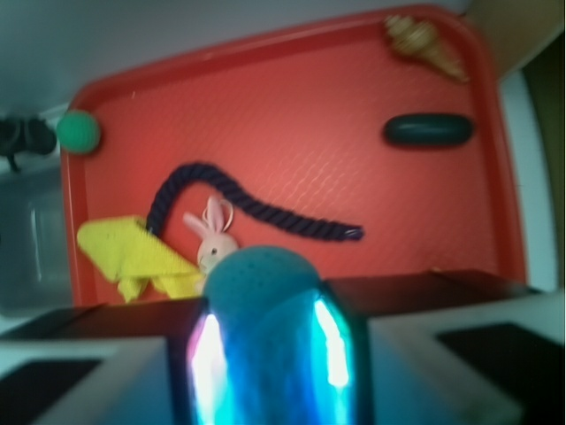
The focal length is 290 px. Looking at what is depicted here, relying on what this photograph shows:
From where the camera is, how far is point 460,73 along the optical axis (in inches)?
9.67

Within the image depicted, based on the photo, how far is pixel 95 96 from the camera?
0.31 m

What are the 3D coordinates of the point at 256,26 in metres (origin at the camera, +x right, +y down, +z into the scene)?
(-0.012, -0.180, 0.267)

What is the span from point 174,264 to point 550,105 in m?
0.36

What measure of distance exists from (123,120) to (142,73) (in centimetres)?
5.3

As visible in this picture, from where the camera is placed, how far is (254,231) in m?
0.27

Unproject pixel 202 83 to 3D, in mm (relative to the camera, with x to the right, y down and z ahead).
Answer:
(-67, -134, 291)

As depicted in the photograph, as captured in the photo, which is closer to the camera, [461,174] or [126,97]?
[461,174]

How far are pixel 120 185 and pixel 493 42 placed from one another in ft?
1.22

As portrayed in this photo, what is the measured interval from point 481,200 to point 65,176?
40.8 cm

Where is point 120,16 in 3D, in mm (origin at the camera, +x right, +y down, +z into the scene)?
(-127, -172, 235)

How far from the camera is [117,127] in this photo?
30.6 centimetres

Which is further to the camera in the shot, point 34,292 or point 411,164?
point 34,292

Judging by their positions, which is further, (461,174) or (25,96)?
(25,96)

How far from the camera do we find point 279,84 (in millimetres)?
278

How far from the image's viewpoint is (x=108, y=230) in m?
0.28

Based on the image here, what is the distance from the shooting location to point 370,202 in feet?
0.85

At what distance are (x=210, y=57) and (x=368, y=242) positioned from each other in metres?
0.23

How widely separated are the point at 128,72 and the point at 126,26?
0.06m

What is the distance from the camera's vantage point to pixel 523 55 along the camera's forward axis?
192 millimetres

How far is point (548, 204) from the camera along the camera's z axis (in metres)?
0.23
